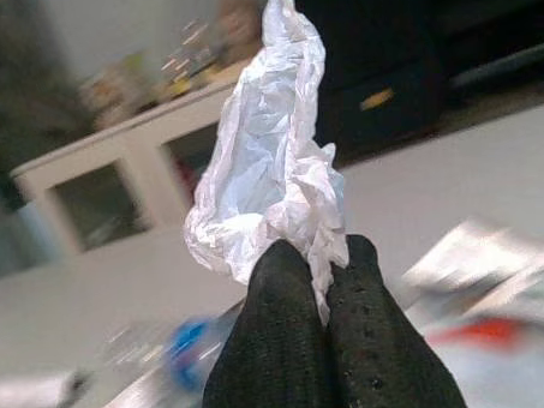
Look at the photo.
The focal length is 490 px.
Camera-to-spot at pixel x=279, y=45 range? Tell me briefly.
About 143 mm from the camera.

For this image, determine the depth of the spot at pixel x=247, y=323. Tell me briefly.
68 mm or so.

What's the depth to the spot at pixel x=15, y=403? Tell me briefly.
The camera is 368 mm from the spot at pixel x=15, y=403.

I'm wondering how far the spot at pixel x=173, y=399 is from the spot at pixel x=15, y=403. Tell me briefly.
approx 158 mm

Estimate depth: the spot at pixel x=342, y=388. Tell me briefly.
Roughly 59 mm.

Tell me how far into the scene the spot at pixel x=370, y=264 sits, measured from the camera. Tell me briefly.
Maybe 80 mm.

